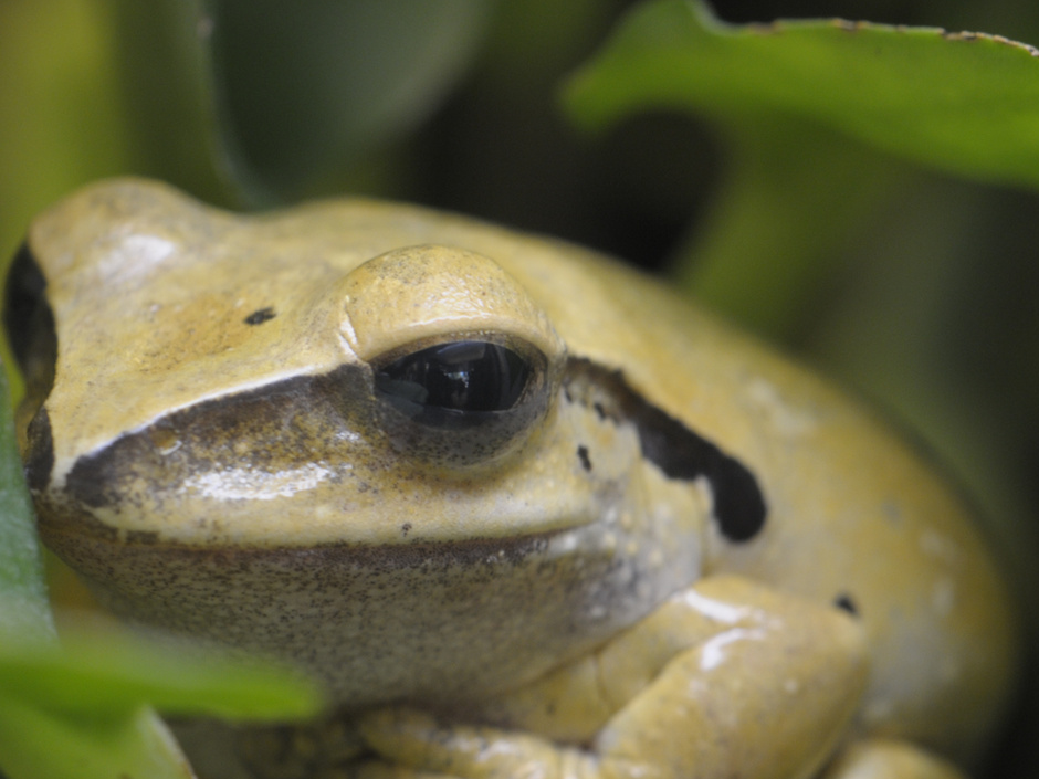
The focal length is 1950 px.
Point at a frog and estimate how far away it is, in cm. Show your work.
Location: (500, 537)
Opposite edges: (4, 315), (989, 738)
Span in pixels = √((989 - 4)² + (738 - 315)²) = 1072 px
Real span ≈ 4.1 cm
Depth = focal length × real span / span in pixels = 1950 × 4.1 / 1072 = 7.5 cm
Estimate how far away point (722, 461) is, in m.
0.080
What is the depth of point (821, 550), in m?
0.083
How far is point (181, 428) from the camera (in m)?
0.065
